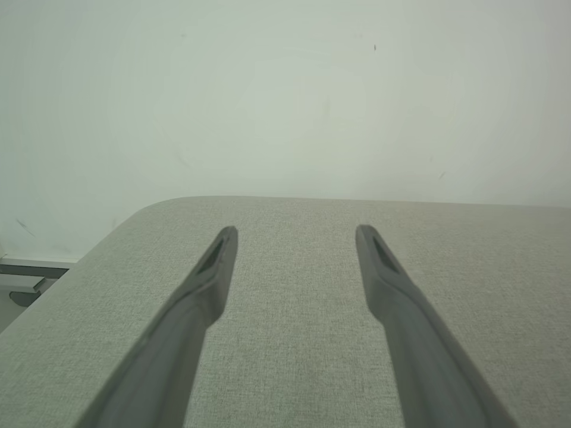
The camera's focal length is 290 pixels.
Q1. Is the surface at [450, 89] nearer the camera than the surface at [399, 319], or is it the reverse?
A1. surface at [399, 319]

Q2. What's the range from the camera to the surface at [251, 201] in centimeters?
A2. 50.0

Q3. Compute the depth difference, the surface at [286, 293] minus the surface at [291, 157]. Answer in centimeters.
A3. -35.9

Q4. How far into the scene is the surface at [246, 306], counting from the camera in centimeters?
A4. 26.9

